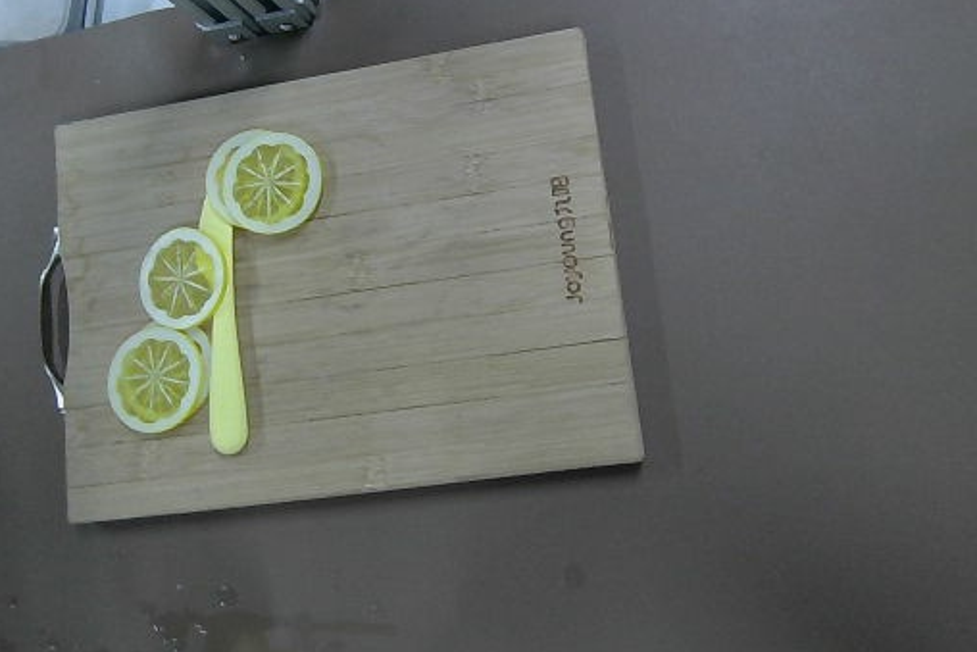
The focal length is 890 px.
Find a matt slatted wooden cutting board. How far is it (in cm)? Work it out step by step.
Pixel: (431, 341)
Edge pixels: (73, 306), (610, 245)
Apparent span = √((610 − 73)² + (306 − 245)²) = 540 px
Real span ≈ 31.9 cm
Depth = focal length × real span / apparent span = 890 × 31.9 / 540 = 52.6 cm
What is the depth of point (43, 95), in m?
0.574
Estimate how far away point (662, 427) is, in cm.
47.2
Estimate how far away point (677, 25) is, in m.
0.504
